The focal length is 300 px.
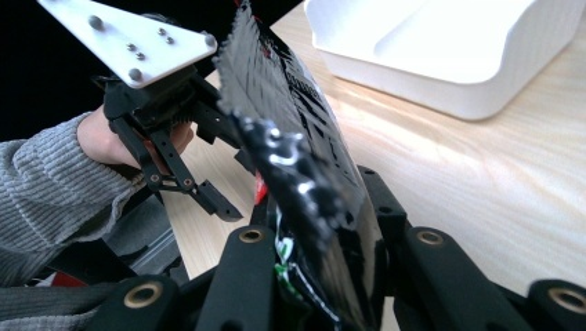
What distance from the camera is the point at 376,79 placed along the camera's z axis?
0.301m

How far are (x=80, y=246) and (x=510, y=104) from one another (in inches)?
22.70

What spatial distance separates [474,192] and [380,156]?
8.3 centimetres

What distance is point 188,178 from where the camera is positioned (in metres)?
0.224

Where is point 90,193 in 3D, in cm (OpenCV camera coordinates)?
(-21.3, 3.0, 31.5)

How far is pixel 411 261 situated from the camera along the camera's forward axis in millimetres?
68

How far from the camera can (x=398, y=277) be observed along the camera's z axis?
75mm

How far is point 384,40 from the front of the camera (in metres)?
0.286

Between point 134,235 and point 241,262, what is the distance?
1557 mm

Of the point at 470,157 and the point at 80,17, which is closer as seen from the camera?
the point at 80,17

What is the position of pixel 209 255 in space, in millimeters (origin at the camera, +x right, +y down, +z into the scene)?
(-82, 89, 295)

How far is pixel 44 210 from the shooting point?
31.7cm

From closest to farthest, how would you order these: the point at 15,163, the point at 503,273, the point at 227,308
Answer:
the point at 227,308, the point at 503,273, the point at 15,163

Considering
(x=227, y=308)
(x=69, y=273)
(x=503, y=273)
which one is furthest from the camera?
(x=69, y=273)

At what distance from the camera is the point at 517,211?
19.7 centimetres

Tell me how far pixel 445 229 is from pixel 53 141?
0.362 m

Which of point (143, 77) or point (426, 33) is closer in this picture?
point (143, 77)

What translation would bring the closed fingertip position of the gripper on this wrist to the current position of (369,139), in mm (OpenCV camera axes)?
(67, -31, 182)

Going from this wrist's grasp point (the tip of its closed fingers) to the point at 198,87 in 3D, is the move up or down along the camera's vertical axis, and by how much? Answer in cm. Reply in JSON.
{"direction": "up", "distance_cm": 7.2}

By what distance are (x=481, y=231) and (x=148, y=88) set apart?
254 mm

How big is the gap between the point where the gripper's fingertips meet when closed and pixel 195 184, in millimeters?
139

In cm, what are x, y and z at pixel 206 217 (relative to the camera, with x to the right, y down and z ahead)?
(-9.5, 5.8, 33.2)

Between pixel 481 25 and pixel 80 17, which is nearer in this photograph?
pixel 80 17

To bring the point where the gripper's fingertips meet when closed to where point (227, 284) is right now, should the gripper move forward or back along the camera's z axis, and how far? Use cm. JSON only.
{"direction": "back", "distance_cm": 5.3}

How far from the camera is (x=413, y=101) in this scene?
0.940 feet

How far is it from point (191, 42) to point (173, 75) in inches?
1.67

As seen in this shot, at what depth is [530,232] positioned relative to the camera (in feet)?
0.612
